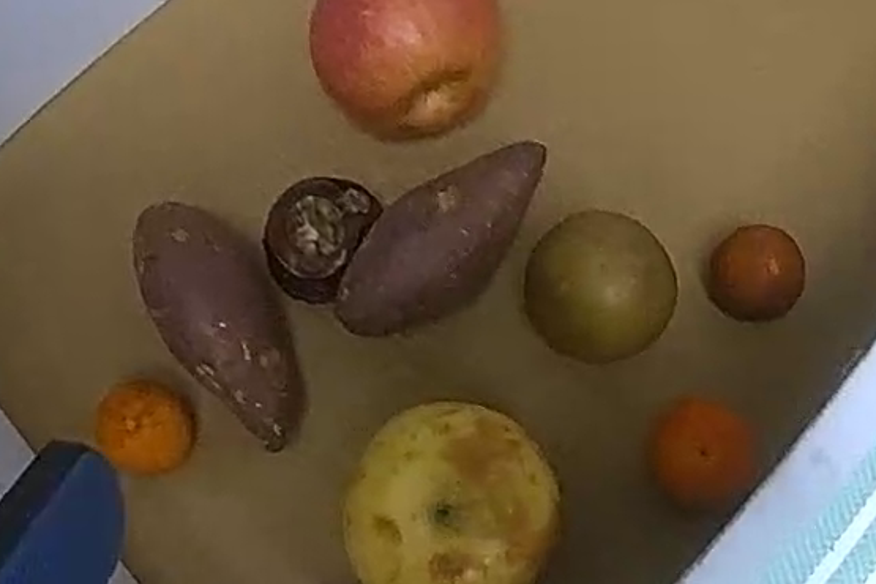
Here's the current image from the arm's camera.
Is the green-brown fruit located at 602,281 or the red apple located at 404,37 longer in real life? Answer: the red apple
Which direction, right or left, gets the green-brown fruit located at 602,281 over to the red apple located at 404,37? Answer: left
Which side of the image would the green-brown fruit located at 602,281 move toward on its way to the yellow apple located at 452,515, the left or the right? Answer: left
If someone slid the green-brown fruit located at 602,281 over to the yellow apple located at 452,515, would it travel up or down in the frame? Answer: down
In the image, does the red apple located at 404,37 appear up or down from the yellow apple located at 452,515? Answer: up
